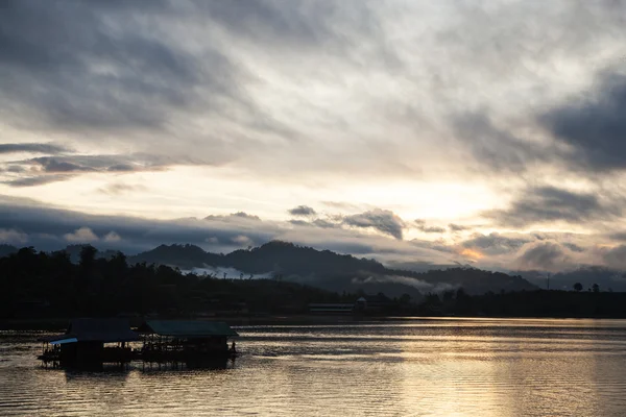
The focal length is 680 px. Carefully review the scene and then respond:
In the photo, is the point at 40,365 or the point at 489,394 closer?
the point at 489,394

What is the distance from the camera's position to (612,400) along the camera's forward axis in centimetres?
5562

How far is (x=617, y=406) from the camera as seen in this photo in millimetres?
52875

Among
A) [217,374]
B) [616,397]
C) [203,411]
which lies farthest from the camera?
[217,374]

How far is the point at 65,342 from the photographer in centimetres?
7350

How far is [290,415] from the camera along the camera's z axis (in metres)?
46.9

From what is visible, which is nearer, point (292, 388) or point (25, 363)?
point (292, 388)

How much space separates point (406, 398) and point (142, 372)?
2949 centimetres

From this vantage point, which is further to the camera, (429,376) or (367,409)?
(429,376)

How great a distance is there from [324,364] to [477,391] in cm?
2303

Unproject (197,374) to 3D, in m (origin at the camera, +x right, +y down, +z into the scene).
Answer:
(-11.53, 16.65, 67.75)

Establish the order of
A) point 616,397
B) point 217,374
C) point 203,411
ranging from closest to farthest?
point 203,411 < point 616,397 < point 217,374

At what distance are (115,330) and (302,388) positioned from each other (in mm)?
26488

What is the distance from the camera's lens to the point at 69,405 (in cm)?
4947

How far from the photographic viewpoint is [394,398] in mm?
54469

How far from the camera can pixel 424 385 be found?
209 feet

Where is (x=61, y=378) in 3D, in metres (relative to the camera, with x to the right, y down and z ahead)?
(-23.24, 15.73, 62.47)

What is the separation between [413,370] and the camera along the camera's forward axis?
75625 mm

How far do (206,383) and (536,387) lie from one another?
3085 cm

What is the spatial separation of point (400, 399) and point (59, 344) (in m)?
42.6

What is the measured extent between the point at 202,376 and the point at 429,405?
24115mm

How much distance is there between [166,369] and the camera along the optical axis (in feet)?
239

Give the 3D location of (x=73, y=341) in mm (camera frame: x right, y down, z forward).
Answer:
(-25873, 14374, 73188)
